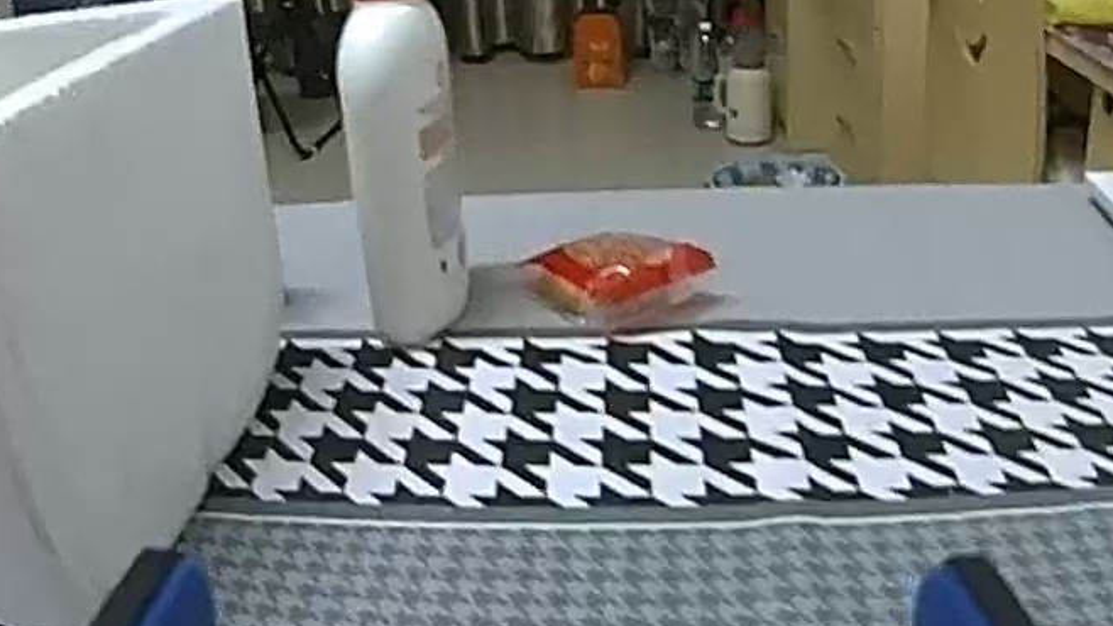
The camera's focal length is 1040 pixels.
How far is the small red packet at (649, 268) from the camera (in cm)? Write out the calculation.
Physical size ≈ 8.2 cm
Edges: (534, 288), (713, 258)
Size in the image = √((713 − 534)² + (288 − 258)²) = 181 px
Depth = focal length × physical size / size in the image = 1040 × 8.2 / 181 = 47.1 cm
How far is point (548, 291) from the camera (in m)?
0.487
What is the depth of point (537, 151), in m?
2.924
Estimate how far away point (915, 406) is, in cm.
38.4
